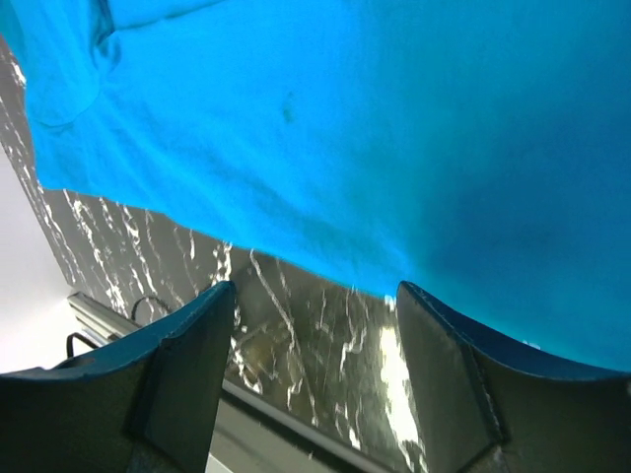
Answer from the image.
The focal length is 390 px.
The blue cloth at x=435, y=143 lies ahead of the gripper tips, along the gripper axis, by 3.1 cm.
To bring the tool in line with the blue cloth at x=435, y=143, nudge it right.
